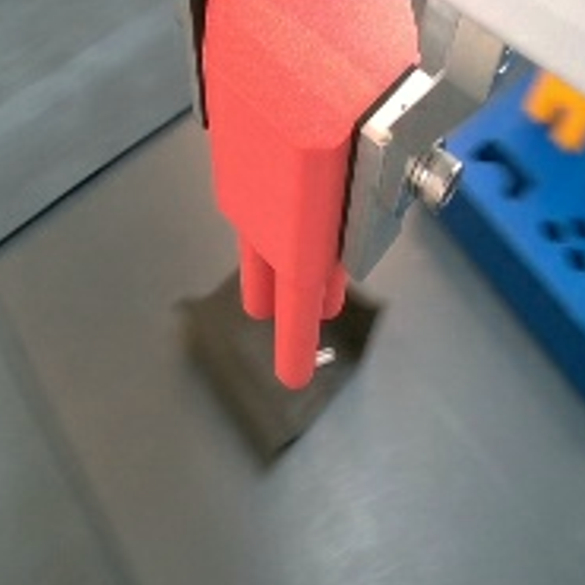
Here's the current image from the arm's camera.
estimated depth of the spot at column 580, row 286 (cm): 40.6
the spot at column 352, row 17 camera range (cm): 12.6
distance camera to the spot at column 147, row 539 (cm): 35.8
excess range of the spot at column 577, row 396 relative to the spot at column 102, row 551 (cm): 8.6
